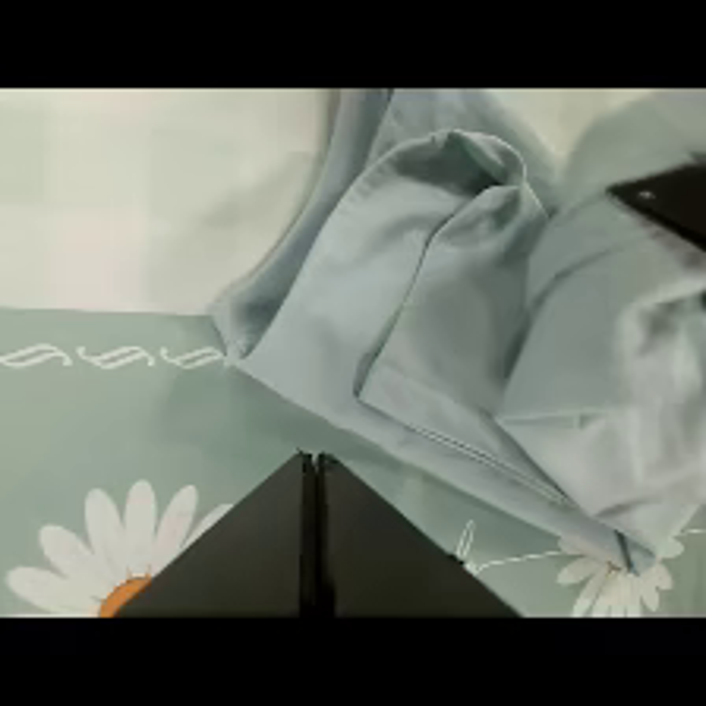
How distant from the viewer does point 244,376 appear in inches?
13.66

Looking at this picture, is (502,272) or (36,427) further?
(502,272)

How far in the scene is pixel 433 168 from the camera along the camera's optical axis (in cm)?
39.1

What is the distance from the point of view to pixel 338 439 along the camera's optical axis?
1.228 ft

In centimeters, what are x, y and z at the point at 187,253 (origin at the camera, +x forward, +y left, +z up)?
(33.0, 6.2, 4.9)

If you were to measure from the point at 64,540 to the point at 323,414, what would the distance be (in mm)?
130

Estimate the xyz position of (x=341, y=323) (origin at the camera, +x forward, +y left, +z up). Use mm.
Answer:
(372, -6, 21)

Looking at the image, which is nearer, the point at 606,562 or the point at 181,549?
the point at 181,549

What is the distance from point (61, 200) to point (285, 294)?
0.350 ft

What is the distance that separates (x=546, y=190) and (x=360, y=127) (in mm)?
127

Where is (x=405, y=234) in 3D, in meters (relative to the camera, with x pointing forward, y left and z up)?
(0.387, -0.039, 0.067)

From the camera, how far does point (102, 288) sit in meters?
0.31

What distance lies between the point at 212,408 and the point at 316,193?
0.370 ft

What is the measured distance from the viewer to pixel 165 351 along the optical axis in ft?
1.08

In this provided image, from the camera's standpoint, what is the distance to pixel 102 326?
314 mm

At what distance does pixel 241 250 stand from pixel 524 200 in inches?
6.66

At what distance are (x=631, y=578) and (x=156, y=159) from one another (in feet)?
1.29

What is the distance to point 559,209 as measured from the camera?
0.43m

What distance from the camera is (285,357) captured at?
14.07 inches

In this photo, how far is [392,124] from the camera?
14.92 inches
